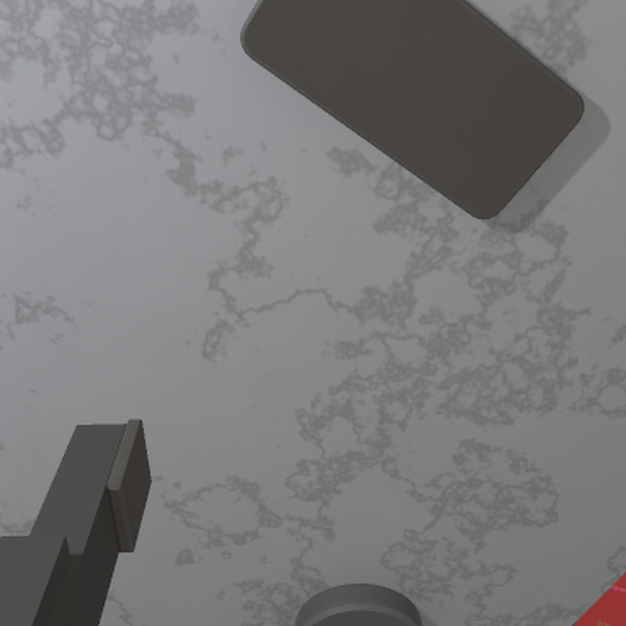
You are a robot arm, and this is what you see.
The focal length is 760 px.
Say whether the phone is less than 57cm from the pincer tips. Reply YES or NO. YES
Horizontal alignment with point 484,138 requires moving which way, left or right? Should be right.
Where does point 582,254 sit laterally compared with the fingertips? I'd say 12.6cm to the right.
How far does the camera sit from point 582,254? It's roughly 38.4cm from the lens.
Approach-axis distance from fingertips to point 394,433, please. Around 27.4cm forward.
